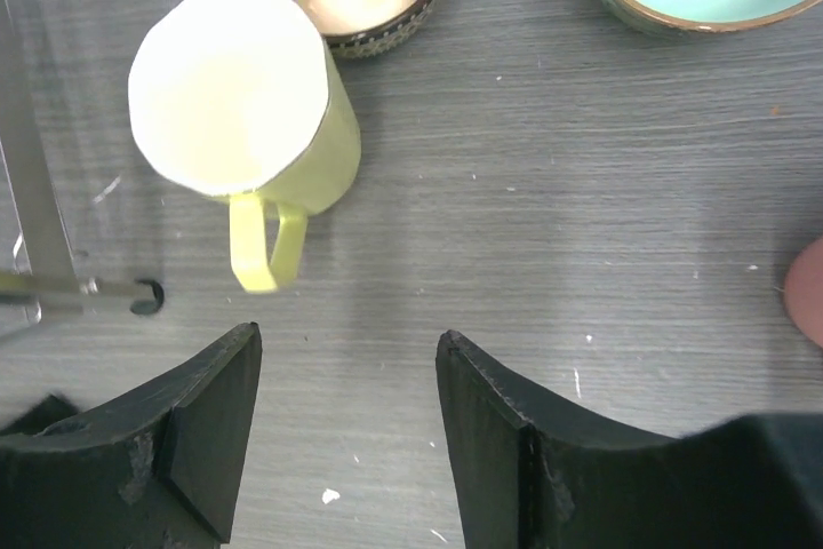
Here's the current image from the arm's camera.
> If I push the mug at column 242, row 117 from its right side, will it move toward the centre or away from the centre of the photo? Format: JSON
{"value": "away from the centre"}
> Would cropping away the right half of this picture keep the mug at column 242, row 117 in view? Format: JSON
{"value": "yes"}
